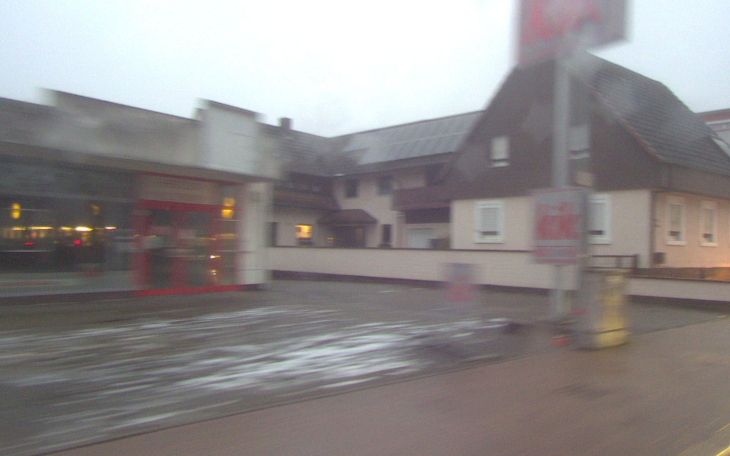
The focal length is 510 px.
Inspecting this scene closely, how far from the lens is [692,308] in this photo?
1194cm

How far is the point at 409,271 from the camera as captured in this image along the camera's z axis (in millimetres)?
18435

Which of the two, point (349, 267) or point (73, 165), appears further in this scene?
point (349, 267)

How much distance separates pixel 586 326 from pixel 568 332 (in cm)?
56

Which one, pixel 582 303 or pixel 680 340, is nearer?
pixel 582 303

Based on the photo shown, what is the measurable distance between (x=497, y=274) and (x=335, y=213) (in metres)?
16.8

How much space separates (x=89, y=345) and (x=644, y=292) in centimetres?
1245

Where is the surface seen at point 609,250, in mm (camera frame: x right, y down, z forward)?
(8286, 741, 16631)

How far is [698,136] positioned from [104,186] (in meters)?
21.5

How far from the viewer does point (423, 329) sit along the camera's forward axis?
8252 mm

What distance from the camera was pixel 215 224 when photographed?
14290mm

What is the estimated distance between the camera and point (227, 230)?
16.6 meters

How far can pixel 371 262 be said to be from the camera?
64.9 feet

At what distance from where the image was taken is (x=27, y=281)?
11.2 meters

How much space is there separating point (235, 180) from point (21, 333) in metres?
7.46

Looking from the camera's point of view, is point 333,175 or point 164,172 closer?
point 164,172

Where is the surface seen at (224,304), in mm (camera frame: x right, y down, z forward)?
(-3322, 1746, 12228)

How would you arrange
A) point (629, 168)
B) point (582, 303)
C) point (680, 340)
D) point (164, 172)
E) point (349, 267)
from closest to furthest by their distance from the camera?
point (582, 303), point (680, 340), point (164, 172), point (629, 168), point (349, 267)

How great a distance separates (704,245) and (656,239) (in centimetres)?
349

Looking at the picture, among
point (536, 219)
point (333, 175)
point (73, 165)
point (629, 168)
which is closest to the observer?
point (536, 219)

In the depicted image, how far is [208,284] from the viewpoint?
14107 mm

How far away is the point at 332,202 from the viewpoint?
31763 mm

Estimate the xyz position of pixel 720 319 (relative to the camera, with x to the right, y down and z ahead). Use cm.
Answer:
(718, 178, 976)
